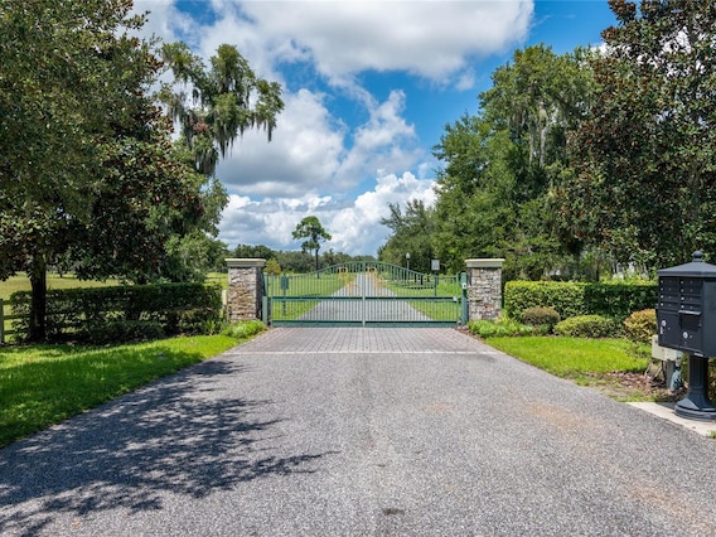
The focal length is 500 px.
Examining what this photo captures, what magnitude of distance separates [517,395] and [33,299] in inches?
469

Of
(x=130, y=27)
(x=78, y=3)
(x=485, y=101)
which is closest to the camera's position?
(x=78, y=3)

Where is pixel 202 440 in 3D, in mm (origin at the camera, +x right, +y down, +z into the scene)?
(-1403, 1552, 4561)

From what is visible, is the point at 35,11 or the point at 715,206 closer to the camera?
the point at 35,11

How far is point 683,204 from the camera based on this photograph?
11.0 meters

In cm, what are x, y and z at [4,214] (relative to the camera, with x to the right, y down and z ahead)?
(-704, -107, 1012)

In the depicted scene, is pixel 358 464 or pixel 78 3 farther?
pixel 78 3

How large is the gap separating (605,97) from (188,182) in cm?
991

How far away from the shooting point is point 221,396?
628 centimetres

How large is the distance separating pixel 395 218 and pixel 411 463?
1718 inches

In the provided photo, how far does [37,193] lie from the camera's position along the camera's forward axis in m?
6.62

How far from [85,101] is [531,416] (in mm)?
7067

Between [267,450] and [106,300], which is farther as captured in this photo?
[106,300]

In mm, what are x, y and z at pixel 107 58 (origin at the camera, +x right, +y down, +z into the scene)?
(-4911, -4121, 9954)

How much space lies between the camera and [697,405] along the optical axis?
5101 mm

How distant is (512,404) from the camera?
5.79 meters

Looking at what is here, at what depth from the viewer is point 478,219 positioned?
21.9 meters

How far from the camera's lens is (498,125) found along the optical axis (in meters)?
28.3

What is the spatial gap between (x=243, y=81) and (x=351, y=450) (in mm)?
21015

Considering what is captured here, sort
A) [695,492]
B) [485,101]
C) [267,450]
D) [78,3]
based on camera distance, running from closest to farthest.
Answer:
[695,492] → [267,450] → [78,3] → [485,101]

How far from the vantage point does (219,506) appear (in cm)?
322

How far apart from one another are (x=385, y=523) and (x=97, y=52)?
34.0ft

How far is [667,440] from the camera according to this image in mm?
4473
